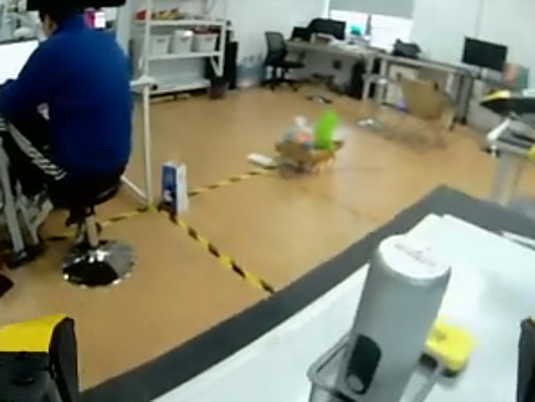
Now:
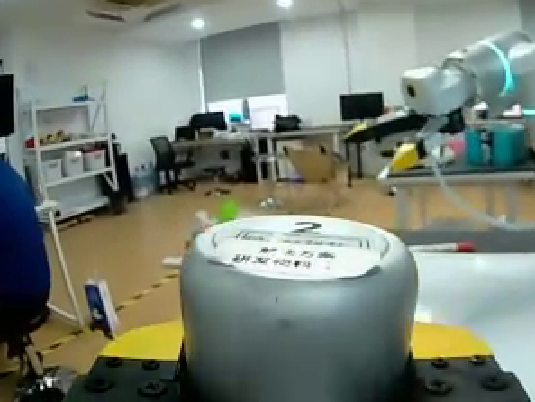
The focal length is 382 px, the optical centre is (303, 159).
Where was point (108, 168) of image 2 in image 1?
[217, 53]
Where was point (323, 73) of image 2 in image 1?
[453, 9]
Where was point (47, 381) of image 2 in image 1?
[99, 254]
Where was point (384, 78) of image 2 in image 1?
[512, 32]
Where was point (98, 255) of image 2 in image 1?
[185, 137]
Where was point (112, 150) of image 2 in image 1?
[224, 36]
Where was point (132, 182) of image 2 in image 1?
[237, 71]
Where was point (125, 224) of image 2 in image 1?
[220, 110]
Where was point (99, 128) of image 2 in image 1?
[216, 13]
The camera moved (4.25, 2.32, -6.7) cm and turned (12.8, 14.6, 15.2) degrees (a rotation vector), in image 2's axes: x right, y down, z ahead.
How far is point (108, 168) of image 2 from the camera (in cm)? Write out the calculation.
Match in image 1: (217, 53)
Lens distortion: too large to triangulate
Depth ≈ 452.8 cm
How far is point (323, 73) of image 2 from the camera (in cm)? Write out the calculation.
Match in image 1: (453, 9)
Lens distortion: too large to triangulate
Depth ≈ 532.6 cm
